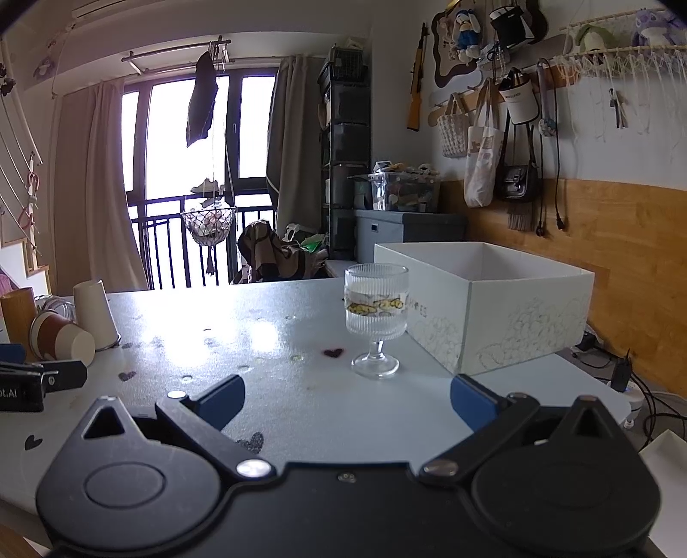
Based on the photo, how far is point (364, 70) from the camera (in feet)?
5.816

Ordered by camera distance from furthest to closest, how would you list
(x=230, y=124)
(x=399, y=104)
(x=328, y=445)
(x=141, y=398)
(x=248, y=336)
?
(x=230, y=124) → (x=399, y=104) → (x=248, y=336) → (x=141, y=398) → (x=328, y=445)

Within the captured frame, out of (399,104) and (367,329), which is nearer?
(367,329)

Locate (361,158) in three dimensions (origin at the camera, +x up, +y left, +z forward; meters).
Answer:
(0.914, -0.063, 1.966)

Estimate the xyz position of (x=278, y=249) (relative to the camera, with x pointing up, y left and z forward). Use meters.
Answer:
(0.256, 0.392, 1.675)

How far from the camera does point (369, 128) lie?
190.8 centimetres

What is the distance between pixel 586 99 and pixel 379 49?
156.9cm

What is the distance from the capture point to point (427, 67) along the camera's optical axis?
1595 millimetres

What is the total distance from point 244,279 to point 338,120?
1346 millimetres

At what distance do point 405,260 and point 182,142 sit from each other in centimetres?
263.0

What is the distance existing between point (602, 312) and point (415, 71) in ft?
5.933

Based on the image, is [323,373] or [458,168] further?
[458,168]

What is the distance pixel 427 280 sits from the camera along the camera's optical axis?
1.299 feet

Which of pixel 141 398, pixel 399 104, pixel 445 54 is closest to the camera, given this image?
pixel 141 398

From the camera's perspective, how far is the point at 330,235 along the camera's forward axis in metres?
2.056

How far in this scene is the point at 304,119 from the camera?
2.226 meters

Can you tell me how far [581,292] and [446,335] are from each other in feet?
0.714

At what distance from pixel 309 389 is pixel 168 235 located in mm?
2595

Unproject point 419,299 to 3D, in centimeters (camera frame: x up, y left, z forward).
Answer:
(-0.3, -9.1, 42.3)

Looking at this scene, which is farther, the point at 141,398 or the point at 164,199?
the point at 164,199

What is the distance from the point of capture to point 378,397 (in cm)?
31.6

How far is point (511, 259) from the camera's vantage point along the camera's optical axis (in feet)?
1.811

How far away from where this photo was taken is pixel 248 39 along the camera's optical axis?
64.41 inches
